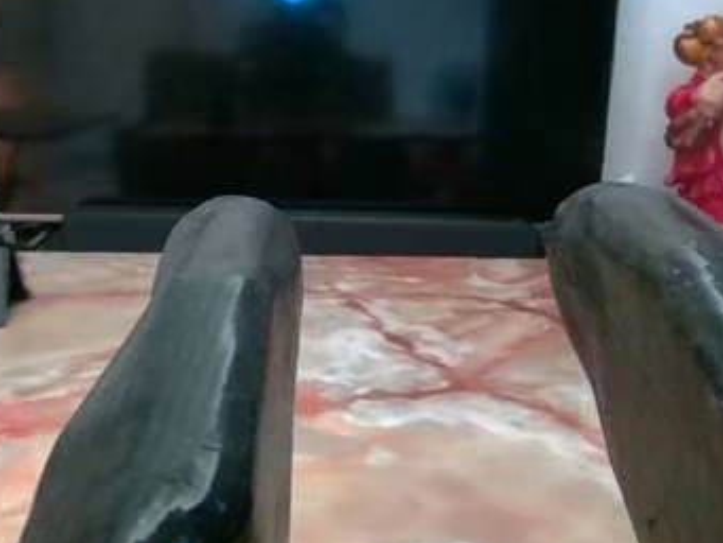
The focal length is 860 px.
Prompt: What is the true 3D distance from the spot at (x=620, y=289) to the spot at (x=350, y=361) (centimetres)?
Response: About 54 centimetres.

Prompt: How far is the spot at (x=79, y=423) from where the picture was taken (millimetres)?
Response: Estimated at 68 millimetres.

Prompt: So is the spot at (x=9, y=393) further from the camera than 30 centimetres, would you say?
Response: Yes.

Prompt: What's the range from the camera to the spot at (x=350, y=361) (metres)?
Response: It's about 0.61 metres away.

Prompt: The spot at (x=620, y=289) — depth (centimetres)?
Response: Somewhere near 8 centimetres.

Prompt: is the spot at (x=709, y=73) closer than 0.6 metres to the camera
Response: No.

